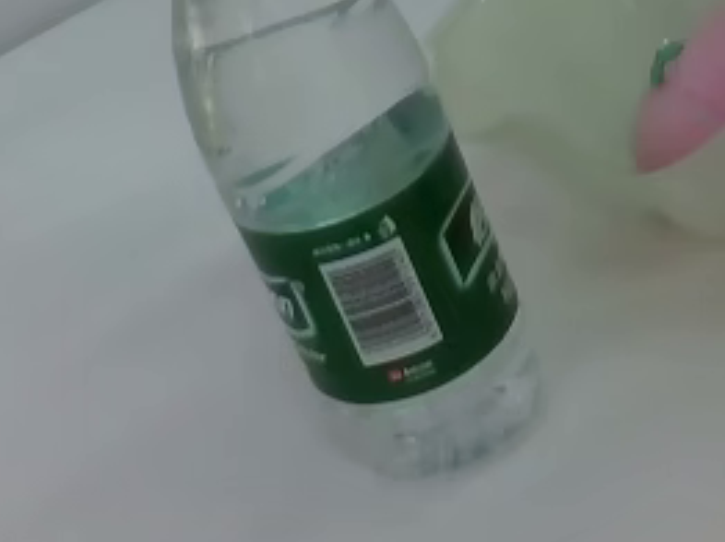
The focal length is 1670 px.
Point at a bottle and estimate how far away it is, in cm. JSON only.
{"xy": [330, 150], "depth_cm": 39.1}
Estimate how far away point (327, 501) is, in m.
0.436
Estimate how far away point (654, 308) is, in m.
0.462
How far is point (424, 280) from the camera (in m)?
0.401
